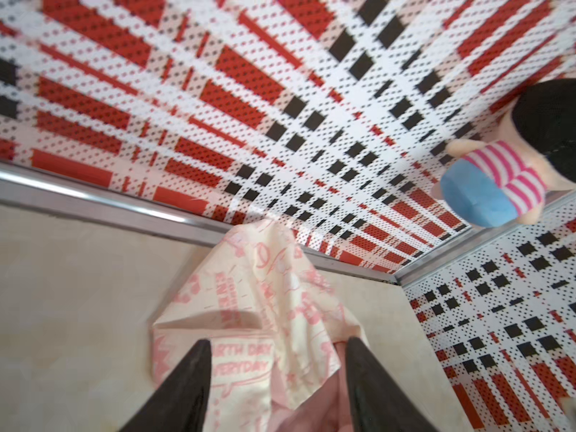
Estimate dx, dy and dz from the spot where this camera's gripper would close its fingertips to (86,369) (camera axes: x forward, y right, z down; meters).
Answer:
(0.070, -0.139, 0.053)

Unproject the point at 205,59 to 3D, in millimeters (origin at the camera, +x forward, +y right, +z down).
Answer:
(209, -73, -130)

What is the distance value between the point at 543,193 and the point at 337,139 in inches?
9.42

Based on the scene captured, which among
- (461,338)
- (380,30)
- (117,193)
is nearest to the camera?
(380,30)

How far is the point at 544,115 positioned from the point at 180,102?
0.381 metres

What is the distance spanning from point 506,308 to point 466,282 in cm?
7.7

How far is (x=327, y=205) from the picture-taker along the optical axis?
0.414 metres

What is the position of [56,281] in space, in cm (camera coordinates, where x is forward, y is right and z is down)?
(18.2, -18.2, 4.8)

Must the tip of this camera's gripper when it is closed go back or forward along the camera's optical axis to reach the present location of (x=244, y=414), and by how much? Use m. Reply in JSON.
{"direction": "forward", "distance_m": 0.091}

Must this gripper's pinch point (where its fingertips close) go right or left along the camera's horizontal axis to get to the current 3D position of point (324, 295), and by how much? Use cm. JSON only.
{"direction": "right", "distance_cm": 5.0}

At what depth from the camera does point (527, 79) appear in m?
0.299

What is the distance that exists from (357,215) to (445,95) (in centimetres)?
21.3

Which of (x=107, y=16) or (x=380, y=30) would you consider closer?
(x=107, y=16)

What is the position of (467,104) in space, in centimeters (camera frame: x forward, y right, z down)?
(31.0, 22.2, -13.0)

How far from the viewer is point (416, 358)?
0.449 meters

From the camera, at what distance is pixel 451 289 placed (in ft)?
1.895

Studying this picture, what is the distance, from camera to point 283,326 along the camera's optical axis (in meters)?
0.271

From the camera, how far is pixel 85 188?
25.4 cm

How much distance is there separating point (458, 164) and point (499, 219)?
75 millimetres

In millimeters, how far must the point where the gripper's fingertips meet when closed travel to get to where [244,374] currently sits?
133

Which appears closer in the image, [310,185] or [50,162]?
[50,162]

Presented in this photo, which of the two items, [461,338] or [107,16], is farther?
[461,338]

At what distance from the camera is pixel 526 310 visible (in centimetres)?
48.2

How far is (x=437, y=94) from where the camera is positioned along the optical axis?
291 mm

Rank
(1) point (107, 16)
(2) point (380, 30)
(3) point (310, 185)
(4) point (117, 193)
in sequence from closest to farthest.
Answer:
(1) point (107, 16) → (2) point (380, 30) → (4) point (117, 193) → (3) point (310, 185)

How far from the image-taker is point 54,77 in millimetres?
193

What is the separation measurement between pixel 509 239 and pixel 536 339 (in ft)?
0.576
